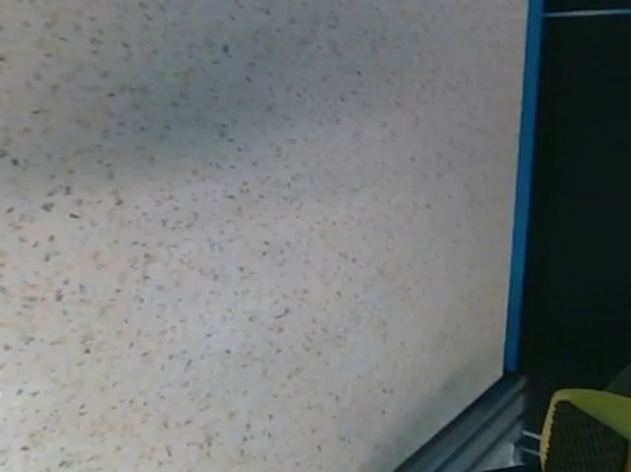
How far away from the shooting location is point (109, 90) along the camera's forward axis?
0.793 ft

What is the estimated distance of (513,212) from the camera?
24.66 inches

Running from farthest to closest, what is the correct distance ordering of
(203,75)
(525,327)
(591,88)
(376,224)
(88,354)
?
(525,327), (591,88), (376,224), (203,75), (88,354)

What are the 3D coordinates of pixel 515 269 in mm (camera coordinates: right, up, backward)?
(190, -31, -656)

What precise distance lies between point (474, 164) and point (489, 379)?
214 mm

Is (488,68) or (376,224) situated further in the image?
(488,68)

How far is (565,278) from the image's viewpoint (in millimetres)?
674

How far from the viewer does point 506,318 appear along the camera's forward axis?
0.648 m

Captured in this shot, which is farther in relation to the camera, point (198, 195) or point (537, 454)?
point (537, 454)

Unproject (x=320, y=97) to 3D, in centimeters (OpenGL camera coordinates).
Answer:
(0.3, 7.5, -35.4)

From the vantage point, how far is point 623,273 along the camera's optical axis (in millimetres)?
644

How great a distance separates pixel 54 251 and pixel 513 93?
0.460 meters

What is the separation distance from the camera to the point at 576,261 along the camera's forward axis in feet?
2.185

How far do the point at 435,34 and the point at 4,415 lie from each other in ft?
1.173

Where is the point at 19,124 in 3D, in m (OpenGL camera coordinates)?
(-0.101, 0.038, -0.214)

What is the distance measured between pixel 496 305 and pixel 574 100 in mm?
209

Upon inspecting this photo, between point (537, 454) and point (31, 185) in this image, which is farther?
point (537, 454)

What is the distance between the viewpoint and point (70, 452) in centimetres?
25.5

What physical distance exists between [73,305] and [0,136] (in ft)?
0.232

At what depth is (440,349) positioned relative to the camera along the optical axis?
531 millimetres

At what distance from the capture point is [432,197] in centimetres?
48.2

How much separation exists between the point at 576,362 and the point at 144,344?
1.720 ft

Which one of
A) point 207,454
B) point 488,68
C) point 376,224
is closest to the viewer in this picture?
point 207,454
